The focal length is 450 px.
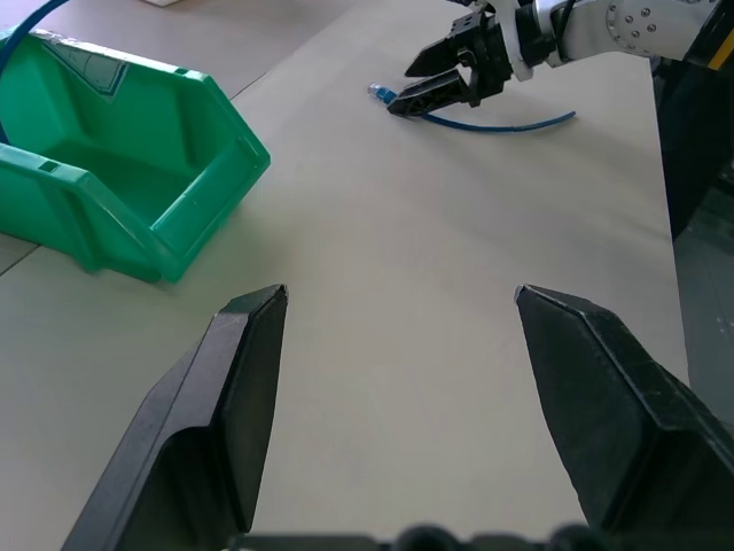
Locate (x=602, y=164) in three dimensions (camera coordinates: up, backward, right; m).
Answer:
(0.099, -0.396, 0.209)

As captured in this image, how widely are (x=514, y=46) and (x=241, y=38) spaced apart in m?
0.261

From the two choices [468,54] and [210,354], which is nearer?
[210,354]

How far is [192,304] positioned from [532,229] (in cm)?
23.7

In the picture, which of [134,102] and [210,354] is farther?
[134,102]

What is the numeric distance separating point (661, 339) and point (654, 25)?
8.60 inches

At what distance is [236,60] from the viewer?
416mm

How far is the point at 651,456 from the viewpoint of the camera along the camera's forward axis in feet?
0.199

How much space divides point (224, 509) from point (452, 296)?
8.83 inches

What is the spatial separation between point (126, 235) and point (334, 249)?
12.2cm

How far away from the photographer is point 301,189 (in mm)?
324

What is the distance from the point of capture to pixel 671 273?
0.319 meters

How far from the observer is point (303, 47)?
45.4 cm

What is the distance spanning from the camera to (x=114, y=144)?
30.4 centimetres

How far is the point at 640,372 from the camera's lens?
0.066 meters

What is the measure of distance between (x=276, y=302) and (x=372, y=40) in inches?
18.49

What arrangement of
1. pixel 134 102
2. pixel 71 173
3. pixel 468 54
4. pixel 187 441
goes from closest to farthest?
pixel 187 441 < pixel 71 173 < pixel 134 102 < pixel 468 54

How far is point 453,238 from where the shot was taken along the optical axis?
312mm

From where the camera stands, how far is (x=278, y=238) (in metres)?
0.293

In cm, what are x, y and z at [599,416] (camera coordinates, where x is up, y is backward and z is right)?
(-2.2, -7.0, 3.6)

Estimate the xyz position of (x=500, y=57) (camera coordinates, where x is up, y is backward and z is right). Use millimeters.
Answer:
(176, -361, 108)

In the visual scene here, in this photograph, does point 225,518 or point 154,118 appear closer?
point 225,518

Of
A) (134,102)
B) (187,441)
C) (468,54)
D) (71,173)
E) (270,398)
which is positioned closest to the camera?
(187,441)
